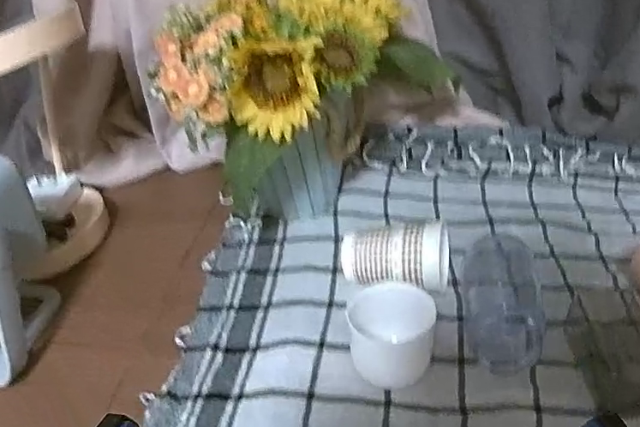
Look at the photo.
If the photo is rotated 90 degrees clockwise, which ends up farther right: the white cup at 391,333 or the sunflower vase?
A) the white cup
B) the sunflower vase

B

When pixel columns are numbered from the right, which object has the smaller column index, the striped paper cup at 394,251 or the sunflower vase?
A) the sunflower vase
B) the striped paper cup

B

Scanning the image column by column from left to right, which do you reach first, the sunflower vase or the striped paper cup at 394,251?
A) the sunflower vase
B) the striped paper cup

A

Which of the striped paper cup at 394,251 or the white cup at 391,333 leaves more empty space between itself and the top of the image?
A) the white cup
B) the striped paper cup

A

